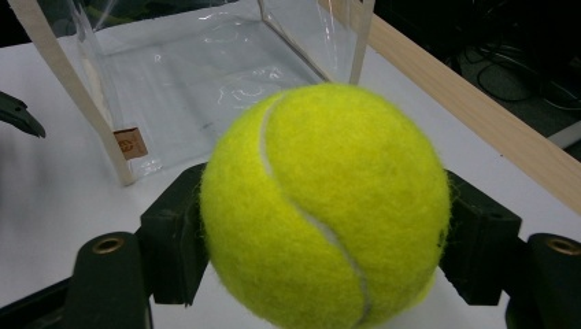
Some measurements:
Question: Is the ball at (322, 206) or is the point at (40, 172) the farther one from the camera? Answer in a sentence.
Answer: I think the point at (40, 172).

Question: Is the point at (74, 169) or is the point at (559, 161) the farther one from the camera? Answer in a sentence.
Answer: I think the point at (559, 161).

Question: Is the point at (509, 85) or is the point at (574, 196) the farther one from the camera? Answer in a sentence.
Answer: I think the point at (509, 85).

